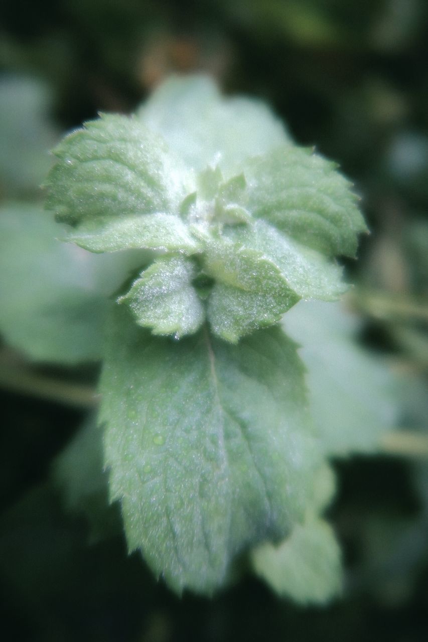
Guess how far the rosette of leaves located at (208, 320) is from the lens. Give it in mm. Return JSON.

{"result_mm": 114}

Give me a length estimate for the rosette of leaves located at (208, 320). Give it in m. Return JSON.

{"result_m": 0.070}

